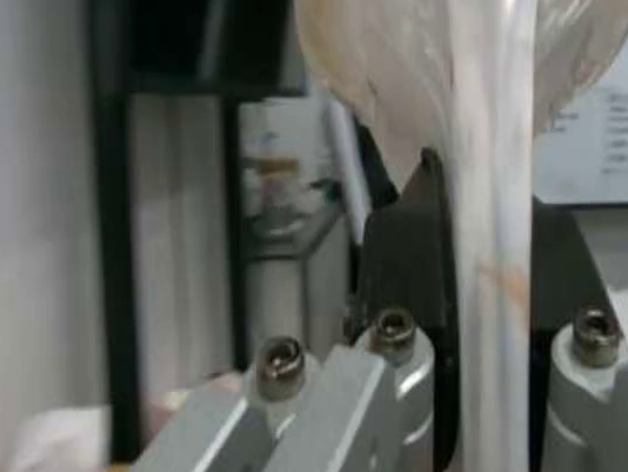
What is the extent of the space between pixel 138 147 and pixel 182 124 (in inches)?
7.08

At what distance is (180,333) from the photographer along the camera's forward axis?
1.154m

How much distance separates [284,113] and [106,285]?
1816mm

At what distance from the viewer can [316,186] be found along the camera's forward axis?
249.7cm

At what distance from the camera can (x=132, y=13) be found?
0.786 metres

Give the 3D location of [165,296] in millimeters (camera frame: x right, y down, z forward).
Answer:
(-256, 77, 1082)

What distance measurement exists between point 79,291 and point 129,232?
0.122 metres

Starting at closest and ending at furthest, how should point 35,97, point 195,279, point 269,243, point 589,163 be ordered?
1. point 35,97
2. point 195,279
3. point 269,243
4. point 589,163

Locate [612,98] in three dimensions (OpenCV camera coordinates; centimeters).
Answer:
(126.5, -43.5, 223.5)

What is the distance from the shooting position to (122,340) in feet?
2.926

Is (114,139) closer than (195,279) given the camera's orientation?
Yes

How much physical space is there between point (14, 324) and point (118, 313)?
0.407ft

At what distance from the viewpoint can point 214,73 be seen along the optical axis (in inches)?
39.94

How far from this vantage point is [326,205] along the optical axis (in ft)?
7.779

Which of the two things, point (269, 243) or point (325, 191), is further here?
point (325, 191)

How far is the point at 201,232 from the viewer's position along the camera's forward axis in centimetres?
123.7

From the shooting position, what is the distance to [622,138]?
2244mm

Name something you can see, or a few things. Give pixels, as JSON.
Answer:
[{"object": "cup", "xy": [475, 57]}]
